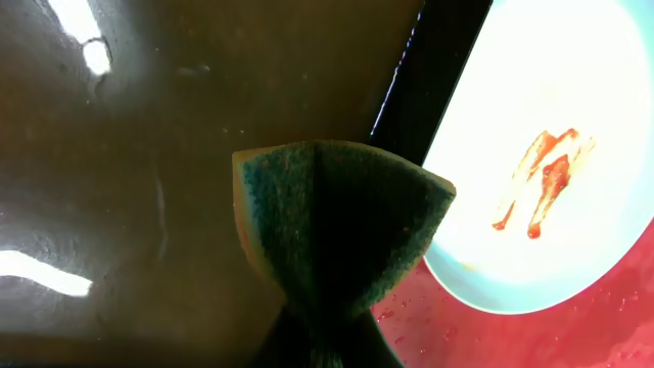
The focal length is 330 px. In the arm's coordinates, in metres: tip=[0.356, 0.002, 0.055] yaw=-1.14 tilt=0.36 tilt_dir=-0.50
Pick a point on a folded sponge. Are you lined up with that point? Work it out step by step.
Folded sponge: pixel (337, 225)
Going straight down, the gripper lands at: (285, 225)
Gap right in the picture ≈ -0.001 m
Gap up in the picture ≈ 0.029 m
Picture right, in the arm's axes = (cos(yaw), sin(yaw)) = (cos(-1.14), sin(-1.14)) = (0.418, -0.909)
Picture up, in the arm's axes = (-sin(yaw), cos(yaw)) = (0.909, 0.418)
Move = gap right · picture right + gap up · picture up = -0.001 · (0.418, -0.909) + 0.029 · (0.909, 0.418) = (0.026, 0.013) m
New position = tip + move = (0.356, 0.002) + (0.026, 0.013) = (0.382, 0.015) m
Distance to move = √(0.026² + 0.013²) = 0.029 m
Lined up (within 0.02 m)? 0.029 ≥ 0.02, so no
